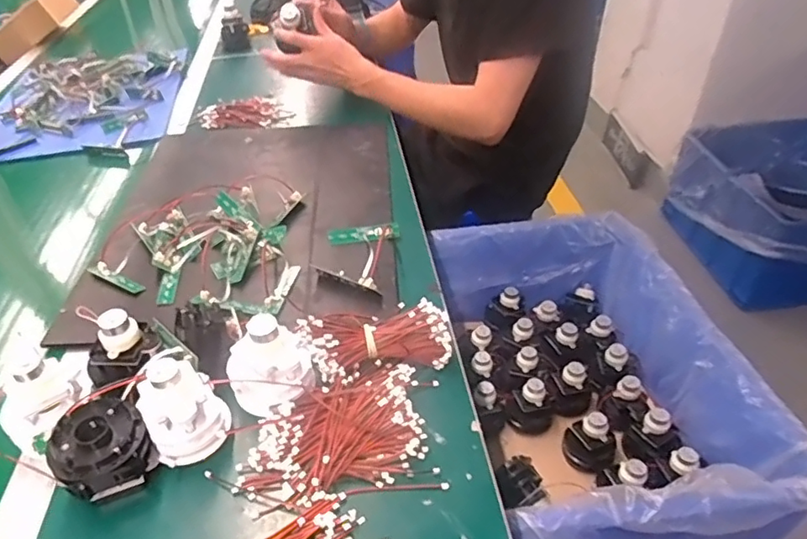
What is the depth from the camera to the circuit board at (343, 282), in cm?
59.5
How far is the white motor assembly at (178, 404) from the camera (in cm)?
45.0
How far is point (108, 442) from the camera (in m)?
0.409
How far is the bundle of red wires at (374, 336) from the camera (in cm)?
51.0
